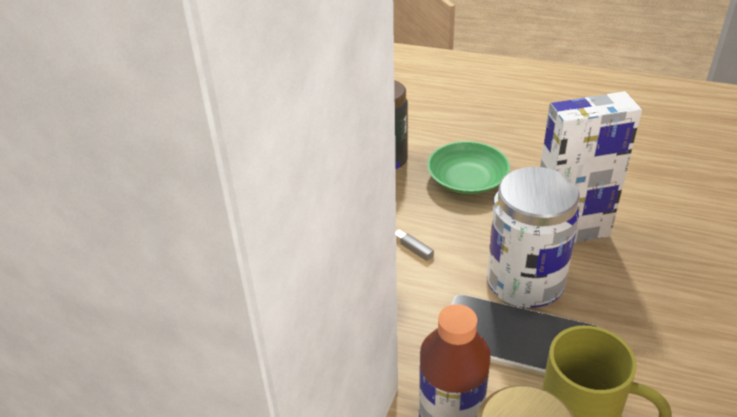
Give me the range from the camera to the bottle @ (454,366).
Around 0.568 m

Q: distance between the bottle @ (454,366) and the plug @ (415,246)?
Around 0.260 m

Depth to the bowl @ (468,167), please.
Around 0.932 m

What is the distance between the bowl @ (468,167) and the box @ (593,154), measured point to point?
Around 0.215 m

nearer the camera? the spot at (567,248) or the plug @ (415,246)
The spot at (567,248)

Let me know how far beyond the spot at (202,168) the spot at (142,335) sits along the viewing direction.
Around 0.108 m

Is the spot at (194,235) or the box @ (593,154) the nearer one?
The spot at (194,235)

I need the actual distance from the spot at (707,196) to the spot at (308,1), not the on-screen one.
Around 0.707 m

